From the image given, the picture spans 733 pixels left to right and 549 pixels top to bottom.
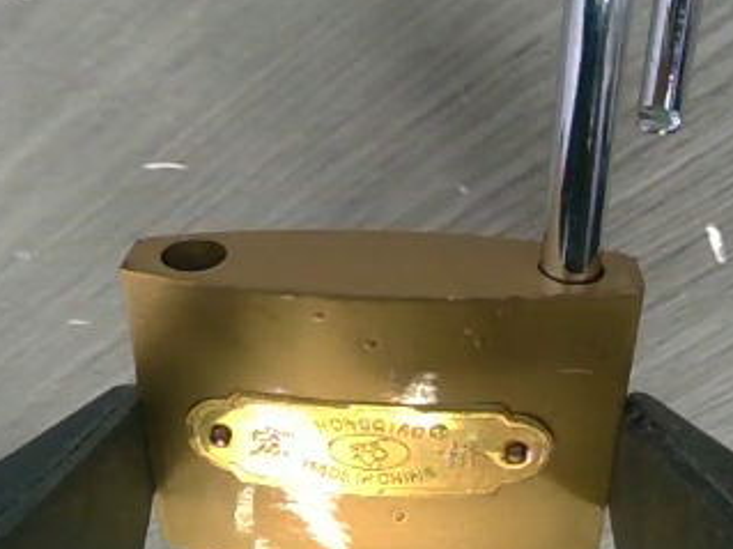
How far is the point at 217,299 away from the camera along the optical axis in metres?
0.126

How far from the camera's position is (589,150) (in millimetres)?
120

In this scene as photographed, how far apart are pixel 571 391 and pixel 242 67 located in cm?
12.3

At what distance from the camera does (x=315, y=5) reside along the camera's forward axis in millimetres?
213

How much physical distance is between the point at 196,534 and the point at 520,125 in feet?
0.358

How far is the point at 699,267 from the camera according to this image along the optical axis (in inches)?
8.09

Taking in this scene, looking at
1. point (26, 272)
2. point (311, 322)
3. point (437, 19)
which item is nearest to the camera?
point (311, 322)

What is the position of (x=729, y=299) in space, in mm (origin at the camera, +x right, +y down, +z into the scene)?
(76, 5, 206)

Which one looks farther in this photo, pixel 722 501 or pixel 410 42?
pixel 410 42

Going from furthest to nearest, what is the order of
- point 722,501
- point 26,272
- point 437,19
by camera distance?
point 26,272, point 437,19, point 722,501

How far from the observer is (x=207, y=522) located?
14.4 centimetres

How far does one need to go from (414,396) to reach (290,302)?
2.1 centimetres

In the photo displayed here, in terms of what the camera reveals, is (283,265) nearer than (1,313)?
Yes

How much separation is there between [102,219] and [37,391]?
0.053 meters

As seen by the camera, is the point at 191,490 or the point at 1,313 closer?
the point at 191,490

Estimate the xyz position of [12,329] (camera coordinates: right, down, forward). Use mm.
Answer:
(-91, 14, 258)

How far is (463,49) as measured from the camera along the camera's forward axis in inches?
8.13

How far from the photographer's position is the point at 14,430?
0.875 feet

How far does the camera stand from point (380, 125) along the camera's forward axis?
0.216m

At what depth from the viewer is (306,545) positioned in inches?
5.62

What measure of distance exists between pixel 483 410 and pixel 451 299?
0.056ft

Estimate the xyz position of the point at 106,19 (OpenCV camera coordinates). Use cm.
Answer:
(-5.8, -5.7, 22.7)
